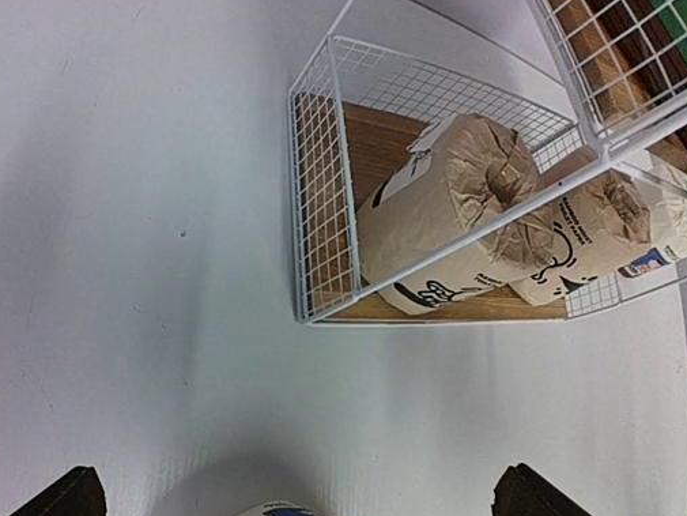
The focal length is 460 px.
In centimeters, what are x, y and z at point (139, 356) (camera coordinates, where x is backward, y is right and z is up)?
(-26.5, -12.6, -6.1)

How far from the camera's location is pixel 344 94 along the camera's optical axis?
1.340 feet

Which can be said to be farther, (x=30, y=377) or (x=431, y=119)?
(x=431, y=119)

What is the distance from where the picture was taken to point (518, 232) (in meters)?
0.267

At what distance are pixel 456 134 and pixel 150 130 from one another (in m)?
0.216

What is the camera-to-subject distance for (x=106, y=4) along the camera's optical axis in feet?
1.072

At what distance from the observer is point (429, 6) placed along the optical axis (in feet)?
1.776

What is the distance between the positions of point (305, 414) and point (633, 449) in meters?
0.444

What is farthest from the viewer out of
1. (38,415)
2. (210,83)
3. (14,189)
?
(210,83)

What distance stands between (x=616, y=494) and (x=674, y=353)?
10.56 inches

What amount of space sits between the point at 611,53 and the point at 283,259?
10.05 inches

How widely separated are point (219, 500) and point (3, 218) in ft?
0.763

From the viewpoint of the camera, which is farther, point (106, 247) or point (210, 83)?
point (210, 83)

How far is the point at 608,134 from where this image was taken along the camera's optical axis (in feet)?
0.403

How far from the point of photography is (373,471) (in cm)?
31.3

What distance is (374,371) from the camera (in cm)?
33.9

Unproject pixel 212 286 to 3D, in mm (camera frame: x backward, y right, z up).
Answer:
(-302, -87, -19)

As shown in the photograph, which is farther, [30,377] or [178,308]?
[178,308]

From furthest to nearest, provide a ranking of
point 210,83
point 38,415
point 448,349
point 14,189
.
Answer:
point 448,349 > point 210,83 > point 14,189 > point 38,415

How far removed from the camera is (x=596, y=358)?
1.551ft

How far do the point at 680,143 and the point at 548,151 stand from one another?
42.7cm

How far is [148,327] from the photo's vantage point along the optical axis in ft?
0.898

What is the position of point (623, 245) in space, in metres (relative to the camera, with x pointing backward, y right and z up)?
(-0.314, 0.217, 0.010)
